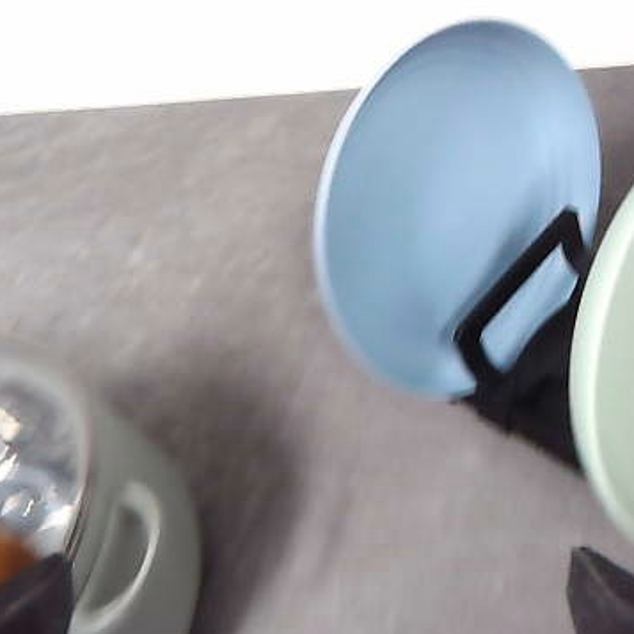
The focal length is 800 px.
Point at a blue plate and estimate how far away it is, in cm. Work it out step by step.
Pixel: (471, 142)
Endpoints: (341, 337), (560, 59)
Size in pixels = √((560 − 341)² + (337 − 59)²) = 354 px
True size ≈ 19.5 cm
Depth = focal length × true size ÷ size in pixels = 800 × 19.5 ÷ 354 = 44.1 cm
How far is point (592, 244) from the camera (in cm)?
54.0
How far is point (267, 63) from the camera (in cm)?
75.3
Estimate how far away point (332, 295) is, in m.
0.411
